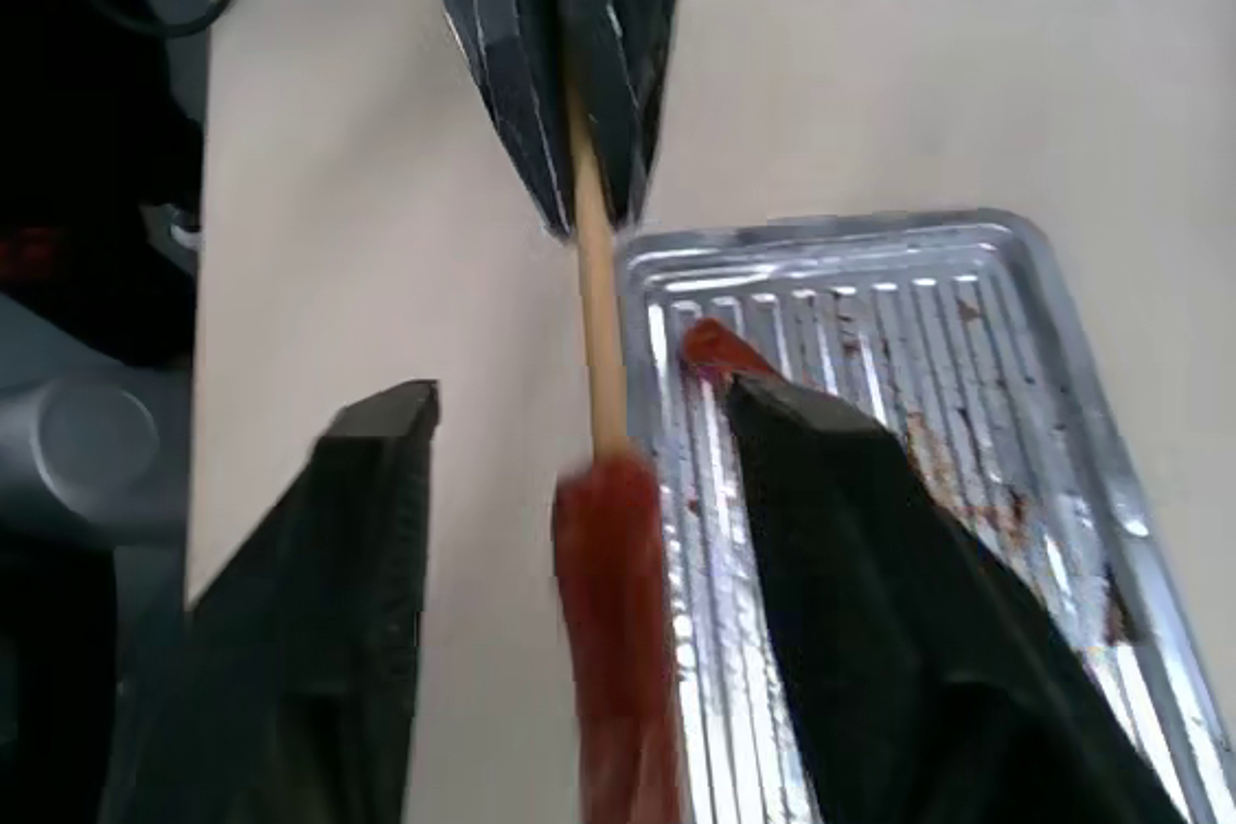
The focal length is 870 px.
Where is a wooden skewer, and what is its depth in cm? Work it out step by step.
Pixel: (592, 222)
Opposite edges: (582, 100), (612, 452)
Size in pixels = √((612 − 582)² + (452 − 100)²) = 353 px
Actual size ≈ 4.7 cm
Distance = focal length × actual size / size in pixels = 870 × 4.7 / 353 = 11.6 cm
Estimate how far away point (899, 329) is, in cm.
26.4
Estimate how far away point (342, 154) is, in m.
0.33
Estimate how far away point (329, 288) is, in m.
0.30
